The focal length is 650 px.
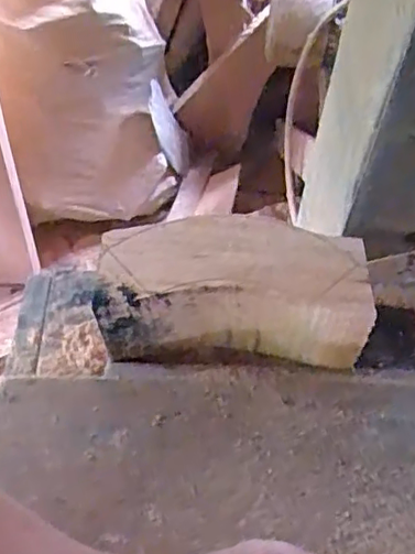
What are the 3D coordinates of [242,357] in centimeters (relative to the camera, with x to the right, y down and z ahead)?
(2.7, 6.2, 50.2)

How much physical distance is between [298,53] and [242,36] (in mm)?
198

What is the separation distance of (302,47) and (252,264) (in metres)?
0.95

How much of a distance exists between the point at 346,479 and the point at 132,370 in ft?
0.57

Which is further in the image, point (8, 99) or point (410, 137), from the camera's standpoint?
point (8, 99)

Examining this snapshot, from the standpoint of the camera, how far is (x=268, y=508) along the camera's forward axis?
437 millimetres

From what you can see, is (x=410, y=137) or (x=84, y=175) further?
(x=84, y=175)

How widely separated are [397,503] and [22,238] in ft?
3.81

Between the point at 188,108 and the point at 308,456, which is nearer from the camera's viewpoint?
the point at 308,456

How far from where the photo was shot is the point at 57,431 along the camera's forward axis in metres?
0.47

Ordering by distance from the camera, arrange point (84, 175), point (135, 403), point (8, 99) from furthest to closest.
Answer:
1. point (84, 175)
2. point (8, 99)
3. point (135, 403)

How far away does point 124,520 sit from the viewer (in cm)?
43.6

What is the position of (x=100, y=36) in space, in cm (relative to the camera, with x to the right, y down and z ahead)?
(-20.6, -46.4, 127.5)

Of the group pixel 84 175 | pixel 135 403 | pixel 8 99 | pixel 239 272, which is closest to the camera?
pixel 239 272

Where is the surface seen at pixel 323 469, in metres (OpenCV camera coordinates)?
(0.081, 0.136, 0.451)

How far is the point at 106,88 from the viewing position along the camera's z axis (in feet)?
4.41

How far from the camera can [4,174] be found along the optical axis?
4.356 ft

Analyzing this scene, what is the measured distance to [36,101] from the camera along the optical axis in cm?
130.8

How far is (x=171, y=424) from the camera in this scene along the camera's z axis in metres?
0.47

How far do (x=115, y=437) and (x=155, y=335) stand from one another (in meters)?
0.08

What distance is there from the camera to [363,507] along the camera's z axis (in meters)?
0.44

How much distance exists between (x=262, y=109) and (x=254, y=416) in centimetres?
111.4

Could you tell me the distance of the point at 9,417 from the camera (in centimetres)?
47.3
